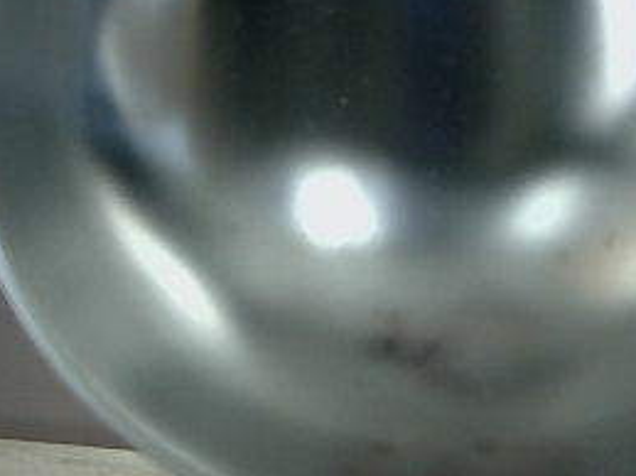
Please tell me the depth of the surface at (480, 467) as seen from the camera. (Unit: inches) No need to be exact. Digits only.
5
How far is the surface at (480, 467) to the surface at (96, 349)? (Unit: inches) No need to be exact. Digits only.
2
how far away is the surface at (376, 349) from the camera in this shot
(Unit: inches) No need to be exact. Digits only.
5
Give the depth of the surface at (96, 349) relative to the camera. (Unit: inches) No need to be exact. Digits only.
5
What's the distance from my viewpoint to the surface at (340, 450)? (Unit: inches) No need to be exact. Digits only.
5
